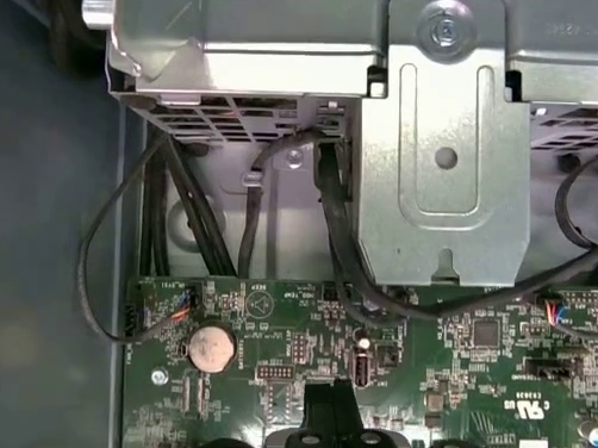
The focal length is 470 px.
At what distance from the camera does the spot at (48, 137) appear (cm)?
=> 15.0
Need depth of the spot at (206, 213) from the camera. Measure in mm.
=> 221
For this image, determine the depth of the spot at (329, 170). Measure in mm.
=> 150
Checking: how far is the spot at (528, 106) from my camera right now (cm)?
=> 13.2
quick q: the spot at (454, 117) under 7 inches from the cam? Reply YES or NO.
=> YES.
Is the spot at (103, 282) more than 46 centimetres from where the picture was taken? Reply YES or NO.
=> NO.
